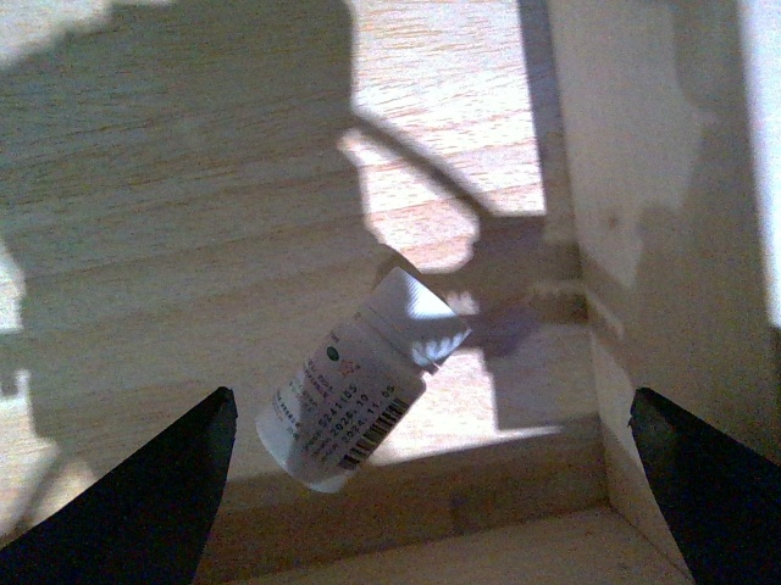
the bottle camera distance = 4 inches.
approx. length of the bottle = 2 inches.
the bottle grip opening = 1 inch.
